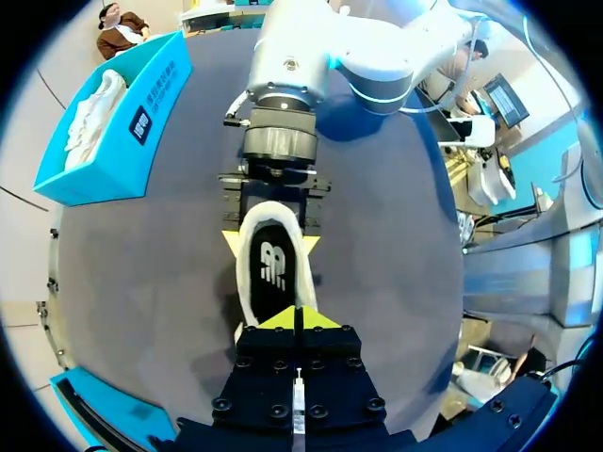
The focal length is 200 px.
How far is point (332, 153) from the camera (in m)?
0.33
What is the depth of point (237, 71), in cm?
34.6
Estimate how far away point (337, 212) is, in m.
0.31
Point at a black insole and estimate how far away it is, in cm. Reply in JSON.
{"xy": [273, 251], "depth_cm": 24.3}
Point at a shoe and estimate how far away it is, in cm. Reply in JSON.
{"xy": [275, 282], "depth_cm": 23.9}
